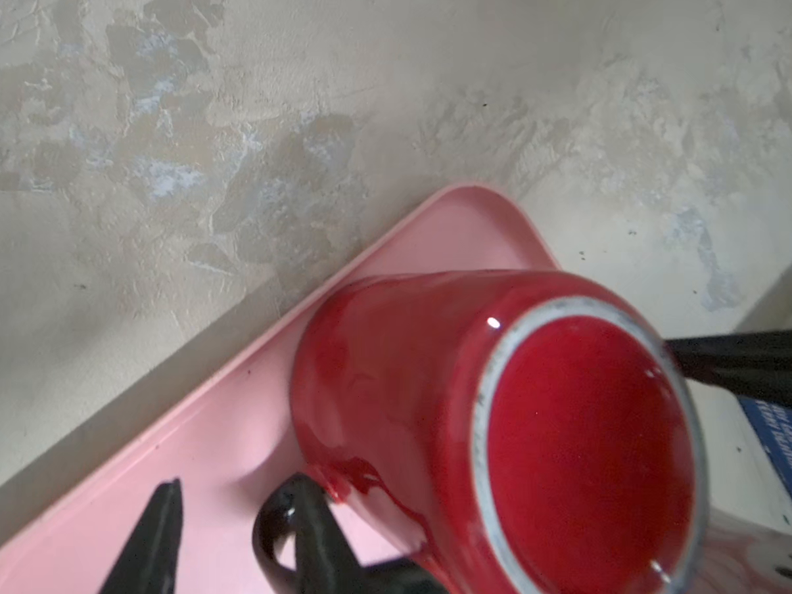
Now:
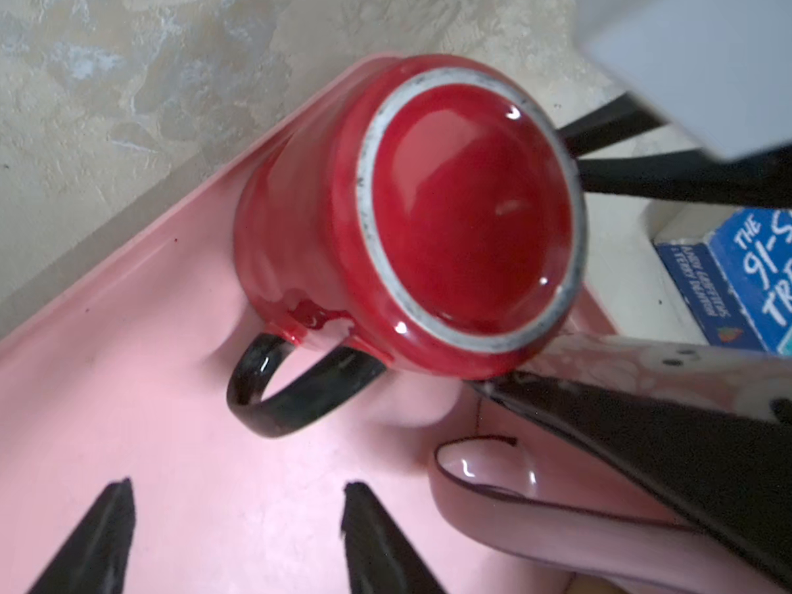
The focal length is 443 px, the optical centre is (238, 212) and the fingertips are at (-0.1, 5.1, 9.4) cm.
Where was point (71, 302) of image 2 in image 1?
[144, 445]
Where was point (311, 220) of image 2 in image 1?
[410, 416]
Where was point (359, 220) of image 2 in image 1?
[469, 446]
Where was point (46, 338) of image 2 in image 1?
[115, 479]
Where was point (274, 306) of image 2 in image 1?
[325, 451]
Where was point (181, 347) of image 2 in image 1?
[220, 466]
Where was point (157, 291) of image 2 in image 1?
[213, 415]
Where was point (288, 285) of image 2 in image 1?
[357, 453]
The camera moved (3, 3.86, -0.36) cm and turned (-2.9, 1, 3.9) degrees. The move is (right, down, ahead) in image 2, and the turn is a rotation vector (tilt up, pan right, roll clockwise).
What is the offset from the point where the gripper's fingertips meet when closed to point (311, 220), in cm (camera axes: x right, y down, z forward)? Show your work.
Same point in image 1: (410, 416)
Lens distortion: small
Without the rotation = (410, 416) rotated by (2.9, -1, -3.9) degrees = (410, 377)
Disparity in y = 377 - 220 = 157 px
Pixels from centre = 377 - 212 = 165 px
Depth = (focal length × move down - pixels from centre × move ahead) / disparity = (443 × 3.86 - 165 × (-0.36)) / 157 = (1709.98 - (-59.4)) / 157 = 1769.38 / 157 = 11.3 cm
Right of the camera = (x - centre x) × depth / focal length = (311 - 238) × 11.3 / 443 = 1.9 cm
Down from the camera = (y - centre y) × depth / focal length = (220 - 212) × 11.3 / 443 = 0.2 cm
From the fingertips = (right, down, depth) - fingertips = (1.9, 0.2, 11.3) - (-0.1, 5.1, 9.4) = (2.0, -4.9, 1.9) cm
Is that point where the fingertips would close? no
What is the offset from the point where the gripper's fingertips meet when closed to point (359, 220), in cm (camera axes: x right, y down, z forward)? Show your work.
Same point in image 1: (469, 446)
Lens distortion: small
Without the rotation = (469, 446) rotated by (2.9, -1, -3.9) degrees = (468, 401)
Disparity in y = 401 - 220 = 181 px
Pixels from centre = 401 - 212 = 189 px
Depth = (focal length × move down - pixels from centre × move ahead) / disparity = (443 × 3.86 - 189 × (-0.36)) / 181 = (1709.98 - (-68.04)) / 181 = 1778.02 / 181 = 9.8 cm
Right of the camera = (x - centre x) × depth / focal length = (359 - 238) × 9.8 / 443 = 2.7 cm
Down from the camera = (y - centre y) × depth / focal length = (220 - 212) × 9.8 / 443 = 0.2 cm
From the fingertips = (right, down, depth) - fingertips = (2.7, 0.2, 9.8) - (-0.1, 5.1, 9.4) = (2.8, -4.9, 0.4) cm
Is that point where the fingertips would close? no
